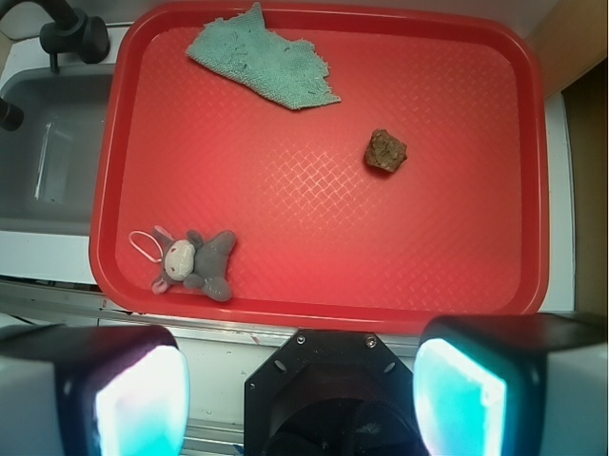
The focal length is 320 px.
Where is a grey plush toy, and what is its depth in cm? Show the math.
Position in the image: (193, 261)
Edge pixels: (191, 288), (194, 230)
Size in pixels = √((194 - 191)² + (288 - 230)²) = 58 px
Real size ≈ 4.9 cm
Depth = focal length × real size / size in pixels = 320 × 4.9 / 58 = 27.0 cm
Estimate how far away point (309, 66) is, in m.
0.301
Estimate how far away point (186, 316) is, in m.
0.279
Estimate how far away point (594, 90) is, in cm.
25.4
